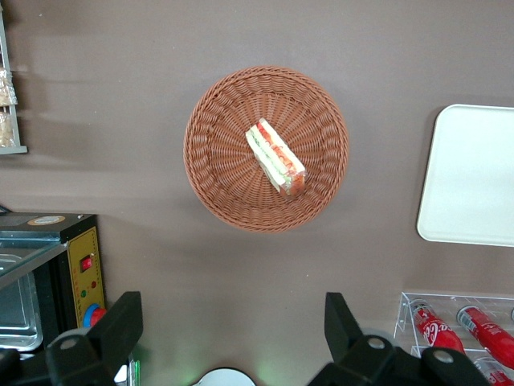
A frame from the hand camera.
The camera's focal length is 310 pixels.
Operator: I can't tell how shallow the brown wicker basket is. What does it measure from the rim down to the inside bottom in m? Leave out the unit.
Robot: 0.043
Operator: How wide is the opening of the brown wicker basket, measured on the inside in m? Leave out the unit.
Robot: 0.275
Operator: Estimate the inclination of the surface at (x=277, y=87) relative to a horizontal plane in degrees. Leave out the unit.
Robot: 54
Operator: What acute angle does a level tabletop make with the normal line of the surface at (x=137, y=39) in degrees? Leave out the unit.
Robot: 90
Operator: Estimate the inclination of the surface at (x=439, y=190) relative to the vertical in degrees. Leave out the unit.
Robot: 90
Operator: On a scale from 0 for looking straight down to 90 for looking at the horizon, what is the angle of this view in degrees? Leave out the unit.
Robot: 12
